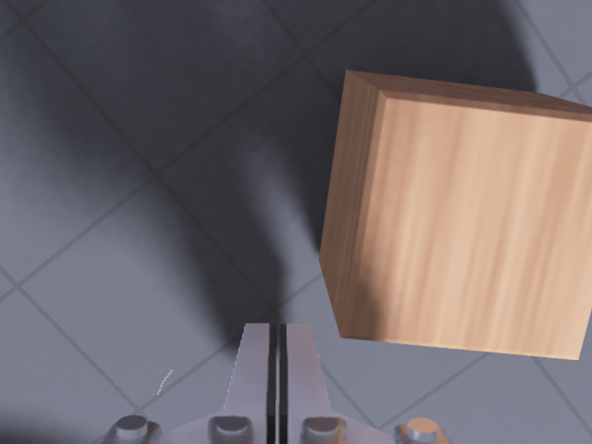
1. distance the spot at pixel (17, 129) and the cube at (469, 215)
3.8 in
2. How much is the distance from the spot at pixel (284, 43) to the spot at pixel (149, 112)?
1.3 in
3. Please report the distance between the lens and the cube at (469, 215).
4.6 in
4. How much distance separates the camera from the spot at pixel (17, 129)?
6.0 in
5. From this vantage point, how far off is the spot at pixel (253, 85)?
6.0 in
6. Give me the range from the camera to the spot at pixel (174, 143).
6.1 in
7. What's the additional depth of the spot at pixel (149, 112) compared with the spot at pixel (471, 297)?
1.2 in
